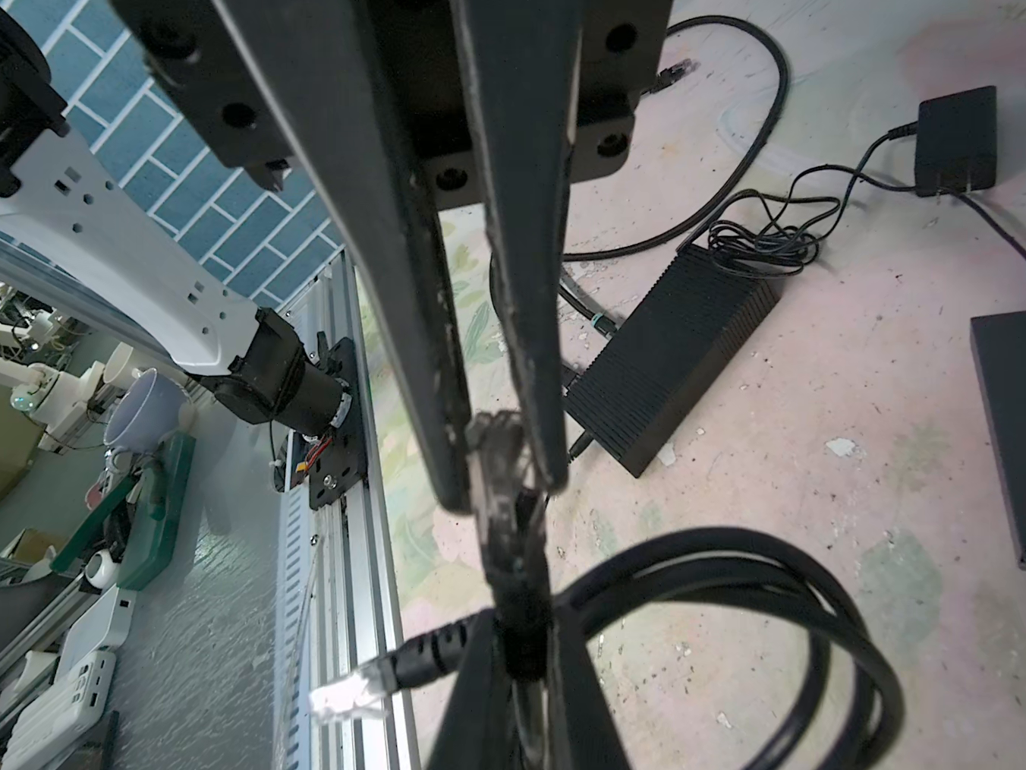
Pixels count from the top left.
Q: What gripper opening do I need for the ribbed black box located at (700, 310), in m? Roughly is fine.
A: ~0.07 metres
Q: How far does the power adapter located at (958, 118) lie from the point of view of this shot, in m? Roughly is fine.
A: ~0.29 metres
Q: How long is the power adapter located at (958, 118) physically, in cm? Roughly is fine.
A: ~6 centimetres
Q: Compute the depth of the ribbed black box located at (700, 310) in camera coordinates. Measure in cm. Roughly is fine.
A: ~32 centimetres
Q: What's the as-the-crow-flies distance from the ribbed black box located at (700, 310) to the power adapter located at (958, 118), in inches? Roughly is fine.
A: ~7 inches
